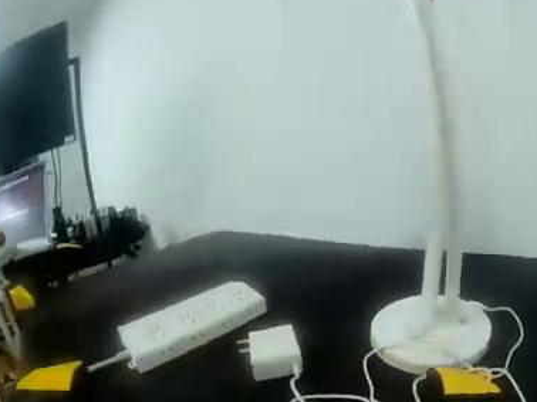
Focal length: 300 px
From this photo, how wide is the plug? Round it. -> Just about 5 centimeters.
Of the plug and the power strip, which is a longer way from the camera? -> The more distant is the power strip.
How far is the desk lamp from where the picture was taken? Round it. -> Its depth is about 24 centimeters.
